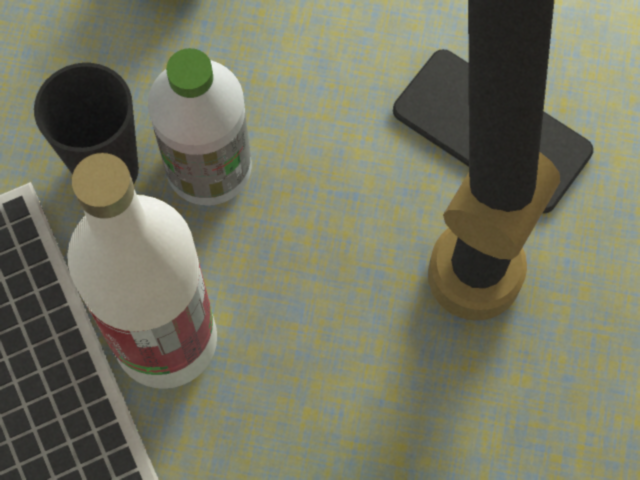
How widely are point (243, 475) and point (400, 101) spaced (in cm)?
31.2

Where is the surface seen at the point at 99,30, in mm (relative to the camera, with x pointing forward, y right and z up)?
(1046, -176, 168)

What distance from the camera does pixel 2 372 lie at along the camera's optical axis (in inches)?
36.72

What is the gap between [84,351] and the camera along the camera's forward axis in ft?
3.087

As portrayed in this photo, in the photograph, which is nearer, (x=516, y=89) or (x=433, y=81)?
(x=516, y=89)

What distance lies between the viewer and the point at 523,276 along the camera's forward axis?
37.04 inches

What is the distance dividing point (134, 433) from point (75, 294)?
11.3 centimetres

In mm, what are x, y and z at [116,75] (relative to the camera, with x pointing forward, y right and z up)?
(908, -141, 114)

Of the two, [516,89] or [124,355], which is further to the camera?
[124,355]

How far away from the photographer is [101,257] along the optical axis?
2.424 ft

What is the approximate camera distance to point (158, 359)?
2.855ft

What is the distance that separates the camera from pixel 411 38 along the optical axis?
1.044 m

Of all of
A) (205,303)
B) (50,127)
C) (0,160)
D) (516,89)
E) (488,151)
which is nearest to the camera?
(516,89)

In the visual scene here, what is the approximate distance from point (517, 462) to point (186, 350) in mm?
249

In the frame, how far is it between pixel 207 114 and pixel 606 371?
0.344m

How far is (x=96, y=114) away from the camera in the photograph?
969 millimetres

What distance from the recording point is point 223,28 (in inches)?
41.21
